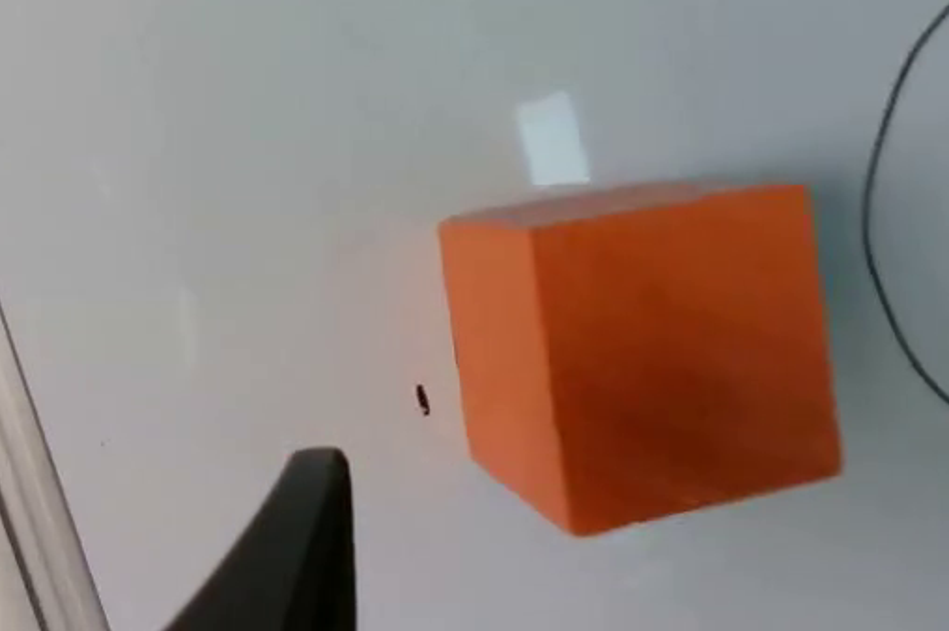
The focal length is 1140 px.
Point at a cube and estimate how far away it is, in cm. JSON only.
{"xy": [645, 344], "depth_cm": 18.0}
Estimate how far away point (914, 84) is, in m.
0.259
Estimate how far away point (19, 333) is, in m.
0.209
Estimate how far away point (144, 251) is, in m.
0.215
